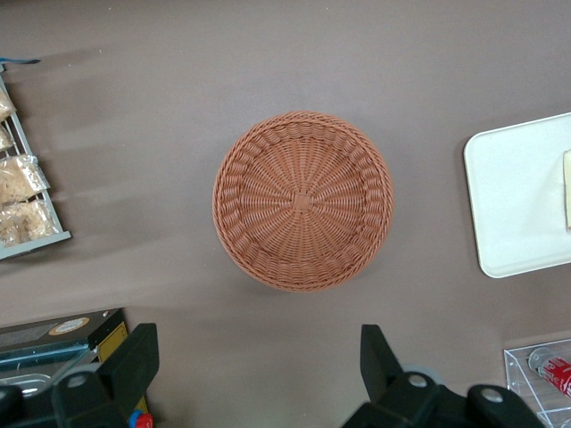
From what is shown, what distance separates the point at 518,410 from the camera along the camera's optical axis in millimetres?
90

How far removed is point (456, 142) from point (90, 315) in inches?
28.33

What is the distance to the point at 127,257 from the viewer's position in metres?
0.628

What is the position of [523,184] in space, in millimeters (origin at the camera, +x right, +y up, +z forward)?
(417, 61, 609)

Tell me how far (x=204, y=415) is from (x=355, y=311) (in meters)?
0.361

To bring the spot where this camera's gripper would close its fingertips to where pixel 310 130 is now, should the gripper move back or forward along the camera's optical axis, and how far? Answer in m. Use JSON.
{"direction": "forward", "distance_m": 0.400}

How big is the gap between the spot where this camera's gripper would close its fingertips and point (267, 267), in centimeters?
43.6

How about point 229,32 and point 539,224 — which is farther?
point 539,224

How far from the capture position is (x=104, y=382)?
0.367 ft

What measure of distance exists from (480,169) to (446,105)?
0.419 feet

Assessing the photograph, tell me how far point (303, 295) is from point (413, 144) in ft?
1.095

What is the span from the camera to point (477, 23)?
1.874 feet

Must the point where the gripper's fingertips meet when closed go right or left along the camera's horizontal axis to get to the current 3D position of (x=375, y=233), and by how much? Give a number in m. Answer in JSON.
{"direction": "right", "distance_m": 0.157}

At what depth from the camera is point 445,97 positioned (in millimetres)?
589

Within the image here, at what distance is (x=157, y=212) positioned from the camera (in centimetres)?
61.7

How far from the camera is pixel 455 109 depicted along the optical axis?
59.2 centimetres

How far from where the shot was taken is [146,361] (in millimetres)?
138

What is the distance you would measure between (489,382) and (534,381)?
8.3 cm

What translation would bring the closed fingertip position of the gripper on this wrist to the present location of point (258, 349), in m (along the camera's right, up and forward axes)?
(-0.044, -0.197, 0.492)

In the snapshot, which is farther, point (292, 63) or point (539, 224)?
point (539, 224)

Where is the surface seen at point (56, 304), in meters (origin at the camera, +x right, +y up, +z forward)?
(-0.431, -0.160, 0.640)

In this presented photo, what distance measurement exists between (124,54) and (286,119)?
0.301m

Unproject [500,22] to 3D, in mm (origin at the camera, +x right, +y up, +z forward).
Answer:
(354, 326, 571)

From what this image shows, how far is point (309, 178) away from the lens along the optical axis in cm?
59.3
